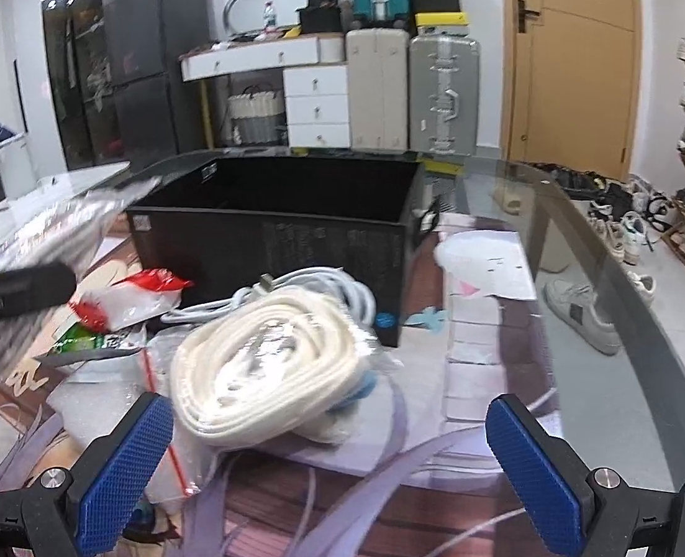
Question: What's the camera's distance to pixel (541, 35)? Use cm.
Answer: It's 170.7 cm away.

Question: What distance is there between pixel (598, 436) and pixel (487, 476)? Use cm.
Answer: Best guess: 8.1 cm.

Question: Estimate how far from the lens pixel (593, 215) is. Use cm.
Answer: It's about 117.1 cm away.

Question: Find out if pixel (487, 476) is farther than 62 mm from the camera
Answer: Yes.

